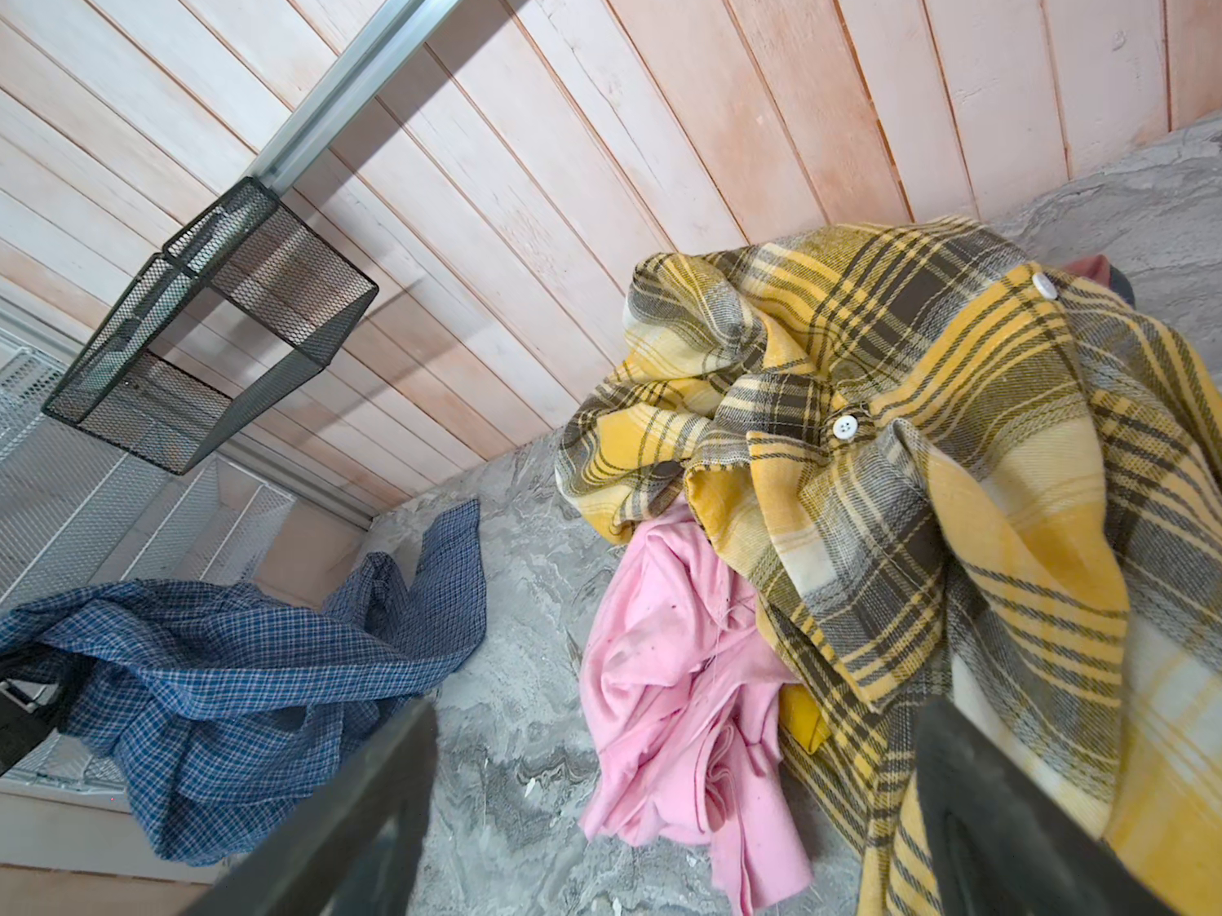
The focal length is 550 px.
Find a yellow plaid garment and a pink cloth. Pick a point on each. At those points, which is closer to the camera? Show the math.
Yellow plaid garment: at (1029, 554), depth ~ 18.7 cm
Pink cloth: at (687, 676), depth ~ 32.4 cm
Comparison: 18.7 < 32.4
Closer: yellow plaid garment
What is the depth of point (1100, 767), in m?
0.173
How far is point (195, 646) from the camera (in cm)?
44.3
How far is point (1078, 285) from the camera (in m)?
0.247
